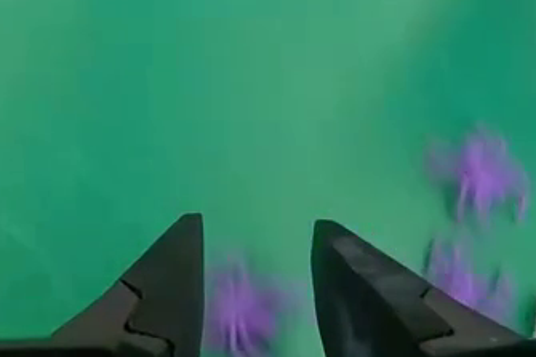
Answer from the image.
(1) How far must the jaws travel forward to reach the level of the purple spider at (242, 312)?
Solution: ~2.1 centimeters.
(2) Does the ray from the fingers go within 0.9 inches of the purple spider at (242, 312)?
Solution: No.
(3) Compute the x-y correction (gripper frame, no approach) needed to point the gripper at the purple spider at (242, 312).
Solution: 0.1 centimeters to the left, 3.4 centimeters down.
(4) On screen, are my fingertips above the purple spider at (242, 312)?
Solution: Yes.
